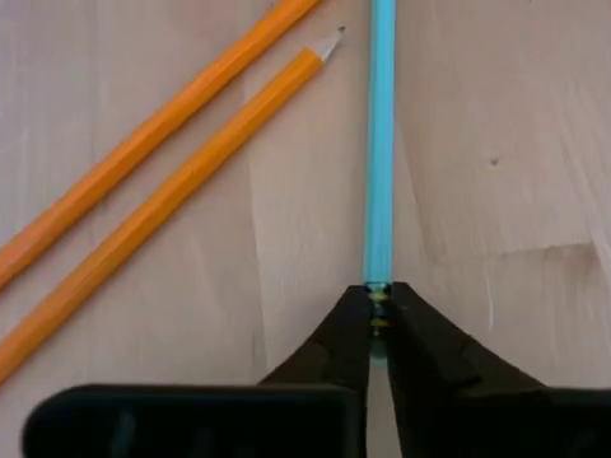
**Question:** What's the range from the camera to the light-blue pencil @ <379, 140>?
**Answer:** Around 10.5 cm.

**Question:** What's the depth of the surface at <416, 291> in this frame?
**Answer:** Around 9.5 cm.

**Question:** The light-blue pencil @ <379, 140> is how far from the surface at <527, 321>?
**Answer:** Around 5.6 cm.

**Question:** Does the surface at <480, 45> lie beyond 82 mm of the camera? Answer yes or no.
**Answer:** Yes.

